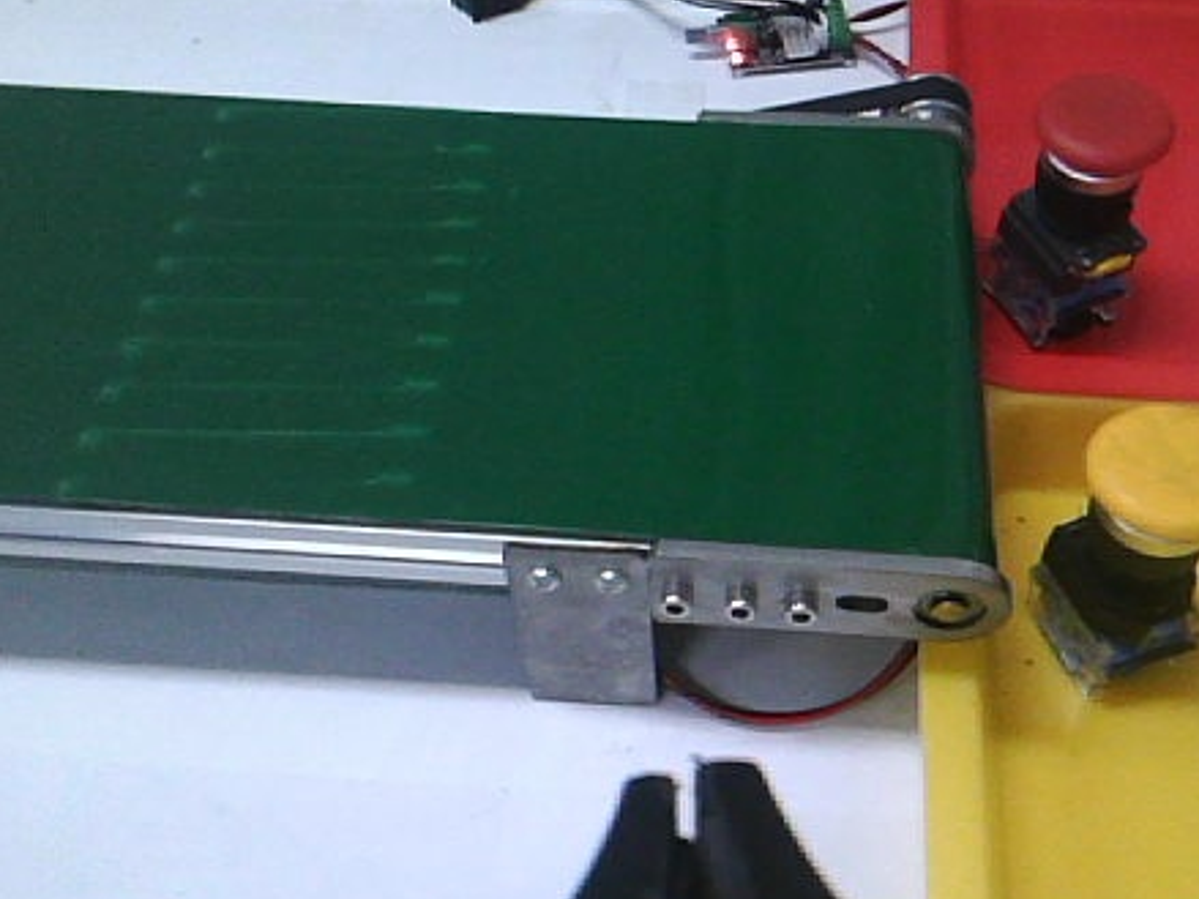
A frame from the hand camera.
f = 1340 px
The yellow button located at (1170, 471) remains still. In the picture, must the red button located at (1104, 121) travel down or up to get to it?
A) up B) down

B

Does the red button located at (1104, 121) measure less than 20 mm in width?
A) No B) Yes

A

Which way, right or left, should the red button located at (1104, 121) be shifted to be centred horizontally in the image?
A) left B) right

A

